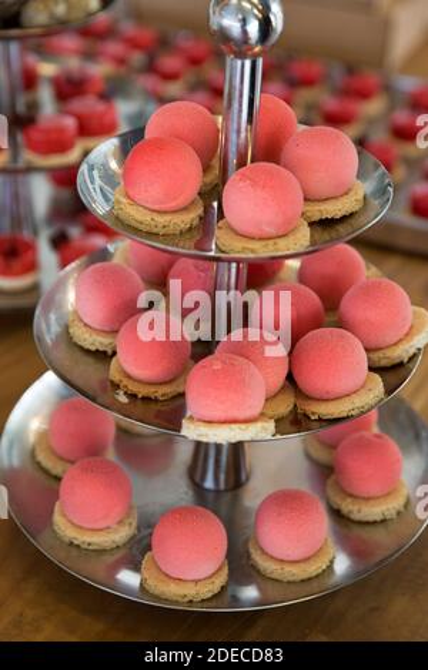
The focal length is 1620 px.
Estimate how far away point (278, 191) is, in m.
0.731
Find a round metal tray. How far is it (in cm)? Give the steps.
Pixel: (97, 365)
Opposite edges: (34, 337), (385, 399)
Span in the image = √((385 - 34)² + (399 - 337)²) = 356 px
Physical span ≈ 17.6 cm
Distance from the camera = focal length × physical span / span in the image = 1620 × 17.6 / 356 = 80.1 cm
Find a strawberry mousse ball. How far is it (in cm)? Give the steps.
Pixel: (161, 174)
Opposite edges: (123, 168), (201, 180)
Span in the image = √((201 - 123)² + (180 - 168)²) = 79 px
Physical span ≈ 3.6 cm
Distance from the camera = focal length × physical span / span in the image = 1620 × 3.6 / 79 = 73.8 cm
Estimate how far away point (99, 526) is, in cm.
81.3
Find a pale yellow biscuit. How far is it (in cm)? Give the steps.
Pixel: (261, 245)
Opposite edges: (216, 240), (310, 240)
Span in the image = 310 - 216 = 94 px
Physical span ≈ 4.3 cm
Distance from the camera = focal length × physical span / span in the image = 1620 × 4.3 / 94 = 74.1 cm
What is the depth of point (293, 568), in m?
0.799
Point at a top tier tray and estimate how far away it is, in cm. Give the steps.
Pixel: (203, 237)
Opposite edges: (80, 194), (377, 220)
Span in the image = √((377 - 80)² + (220 - 194)²) = 298 px
Physical span ≈ 14.2 cm
Distance from the camera = focal length × physical span / span in the image = 1620 × 14.2 / 298 = 77.2 cm
